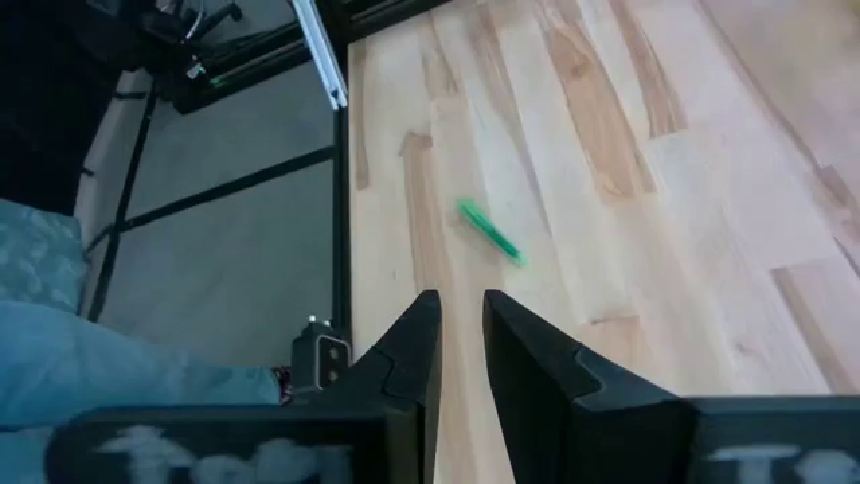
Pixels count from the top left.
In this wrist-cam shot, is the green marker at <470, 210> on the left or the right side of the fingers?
Right, as far as I can tell.
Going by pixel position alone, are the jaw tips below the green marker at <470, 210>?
Yes.
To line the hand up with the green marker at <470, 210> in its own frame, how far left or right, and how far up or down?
It's 0.027 meters right and 0.059 meters down.
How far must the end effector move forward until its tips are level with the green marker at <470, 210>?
0.282 meters forward.
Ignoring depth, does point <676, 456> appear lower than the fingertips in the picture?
Yes.
